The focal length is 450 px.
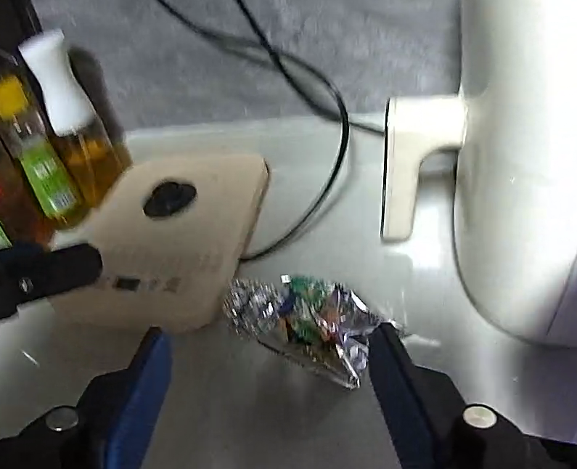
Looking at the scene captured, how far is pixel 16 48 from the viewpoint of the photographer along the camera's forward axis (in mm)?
412

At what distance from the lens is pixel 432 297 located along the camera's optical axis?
32.5 centimetres

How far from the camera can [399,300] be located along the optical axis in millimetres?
329

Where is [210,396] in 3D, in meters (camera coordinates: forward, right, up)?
(0.296, -0.054, -0.114)

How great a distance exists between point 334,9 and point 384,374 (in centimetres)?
35.2

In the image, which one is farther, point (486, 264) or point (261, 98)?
point (261, 98)

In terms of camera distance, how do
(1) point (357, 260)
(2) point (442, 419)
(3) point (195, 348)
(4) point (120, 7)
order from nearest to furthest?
1. (2) point (442, 419)
2. (3) point (195, 348)
3. (1) point (357, 260)
4. (4) point (120, 7)

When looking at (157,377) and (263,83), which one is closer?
(157,377)

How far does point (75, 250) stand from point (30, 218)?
1.092ft

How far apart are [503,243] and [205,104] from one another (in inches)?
13.56

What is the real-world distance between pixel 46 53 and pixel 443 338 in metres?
0.437

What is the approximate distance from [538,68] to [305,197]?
293mm

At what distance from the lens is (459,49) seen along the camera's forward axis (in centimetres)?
36.7

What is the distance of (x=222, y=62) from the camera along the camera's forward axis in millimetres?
427

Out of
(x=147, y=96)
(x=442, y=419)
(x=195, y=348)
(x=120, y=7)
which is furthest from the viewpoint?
(x=147, y=96)

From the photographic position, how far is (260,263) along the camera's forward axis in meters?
0.385

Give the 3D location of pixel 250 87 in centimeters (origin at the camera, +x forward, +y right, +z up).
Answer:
(44.1, -3.8, 15.0)

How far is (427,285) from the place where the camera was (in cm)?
33.4

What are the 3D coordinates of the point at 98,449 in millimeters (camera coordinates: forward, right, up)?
(70, -34, -40)

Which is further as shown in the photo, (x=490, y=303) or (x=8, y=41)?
(x=8, y=41)

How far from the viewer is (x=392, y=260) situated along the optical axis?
1.185 feet

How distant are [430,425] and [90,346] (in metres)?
0.334

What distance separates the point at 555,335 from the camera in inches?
9.95
